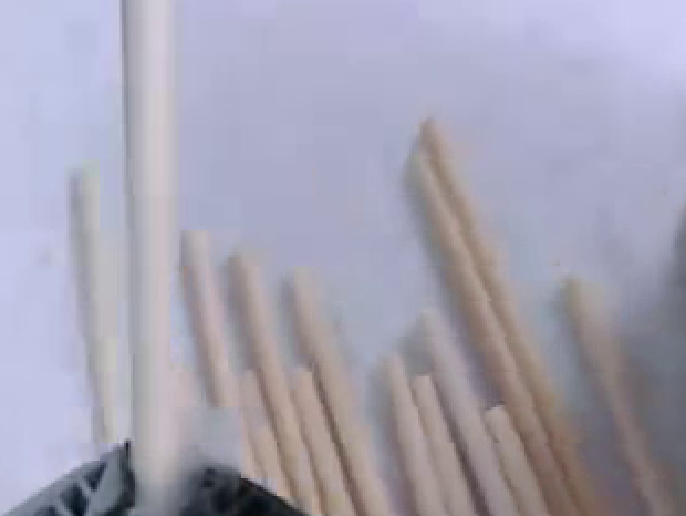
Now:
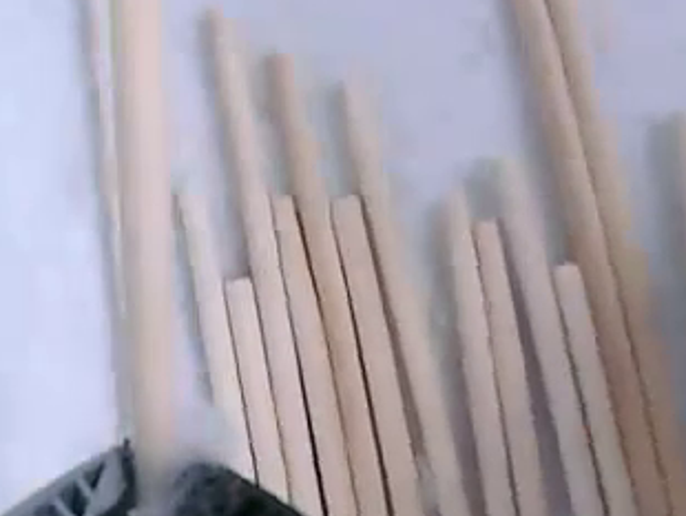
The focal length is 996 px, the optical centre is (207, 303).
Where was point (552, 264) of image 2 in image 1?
[483, 411]
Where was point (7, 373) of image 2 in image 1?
out of view
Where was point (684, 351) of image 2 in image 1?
[615, 479]
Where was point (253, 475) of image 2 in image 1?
out of view
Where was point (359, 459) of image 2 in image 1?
out of view
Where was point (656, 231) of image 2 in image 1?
[569, 376]
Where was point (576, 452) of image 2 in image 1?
out of view
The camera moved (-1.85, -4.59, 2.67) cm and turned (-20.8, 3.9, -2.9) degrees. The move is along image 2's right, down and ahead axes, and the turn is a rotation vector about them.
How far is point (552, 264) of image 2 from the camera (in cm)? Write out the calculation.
Same point in image 1: (483, 411)
Lens distortion: small
Without the rotation = (483, 411) rotated by (20.8, -3.9, 2.9) degrees = (420, 57)
Parallax in y = 57 - 264 = -207 px
Pixels from centre = 57 - 303 = -246 px
Depth = (focal length × move down - pixels from centre × move ahead) / parallax = (996 × (-4.59) - (-246) × 2.67) / (-207) = (-4571.64 - (-656.82)) / (-207) = -3914.82 / (-207) = 18.9 cm
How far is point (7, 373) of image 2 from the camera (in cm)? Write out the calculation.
Same point in image 1: out of view, so can't triangulate
Estimated depth ≈ 19.4 cm
